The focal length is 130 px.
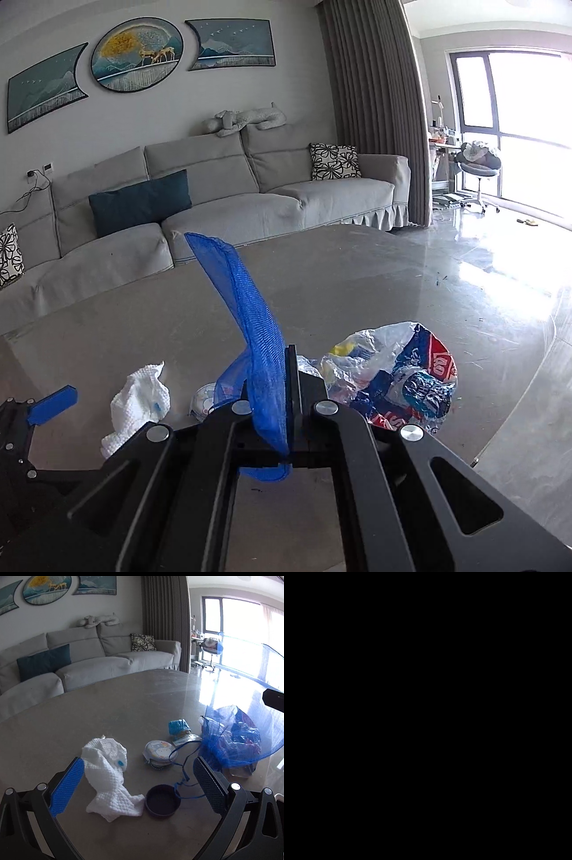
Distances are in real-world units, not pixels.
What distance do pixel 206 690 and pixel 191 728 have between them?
0.282 m

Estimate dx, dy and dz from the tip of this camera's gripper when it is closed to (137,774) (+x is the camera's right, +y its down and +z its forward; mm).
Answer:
(-2, 50, 68)

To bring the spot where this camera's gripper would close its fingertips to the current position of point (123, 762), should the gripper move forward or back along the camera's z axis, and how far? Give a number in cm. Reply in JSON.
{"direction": "forward", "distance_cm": 7.3}

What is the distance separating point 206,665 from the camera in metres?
2.917

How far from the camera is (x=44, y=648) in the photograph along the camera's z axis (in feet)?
3.785

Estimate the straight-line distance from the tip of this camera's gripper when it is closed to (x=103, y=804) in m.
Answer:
0.070

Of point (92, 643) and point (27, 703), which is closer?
point (27, 703)

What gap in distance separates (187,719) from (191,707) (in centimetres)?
7.3

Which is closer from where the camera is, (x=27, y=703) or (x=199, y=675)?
(x=27, y=703)

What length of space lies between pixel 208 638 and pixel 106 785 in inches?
142.34

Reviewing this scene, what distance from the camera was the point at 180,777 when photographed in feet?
0.628

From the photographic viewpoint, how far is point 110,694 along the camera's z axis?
0.465m

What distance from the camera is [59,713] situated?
0.362 metres

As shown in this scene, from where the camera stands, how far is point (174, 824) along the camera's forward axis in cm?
12.8

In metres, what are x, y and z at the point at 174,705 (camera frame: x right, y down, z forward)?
(0.094, -0.036, 0.386)

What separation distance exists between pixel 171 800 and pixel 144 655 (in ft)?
5.226

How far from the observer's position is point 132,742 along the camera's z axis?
0.851 feet

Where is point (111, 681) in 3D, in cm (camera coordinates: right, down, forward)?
(-13.9, -16.8, 59.0)

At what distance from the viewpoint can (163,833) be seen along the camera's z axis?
0.118 meters

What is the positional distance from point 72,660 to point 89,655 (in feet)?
0.793

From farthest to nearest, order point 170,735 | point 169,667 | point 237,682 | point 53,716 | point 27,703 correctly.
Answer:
point 237,682 > point 169,667 > point 27,703 > point 53,716 > point 170,735

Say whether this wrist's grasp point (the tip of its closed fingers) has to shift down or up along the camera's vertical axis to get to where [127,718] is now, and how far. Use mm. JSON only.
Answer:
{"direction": "up", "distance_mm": 39}

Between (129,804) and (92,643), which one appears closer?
(129,804)

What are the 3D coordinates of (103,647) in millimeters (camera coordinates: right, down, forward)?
(-533, -991, 1631)

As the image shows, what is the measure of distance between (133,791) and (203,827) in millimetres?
115

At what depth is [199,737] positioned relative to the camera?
263 mm

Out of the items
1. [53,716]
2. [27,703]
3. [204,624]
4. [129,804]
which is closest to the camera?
[129,804]
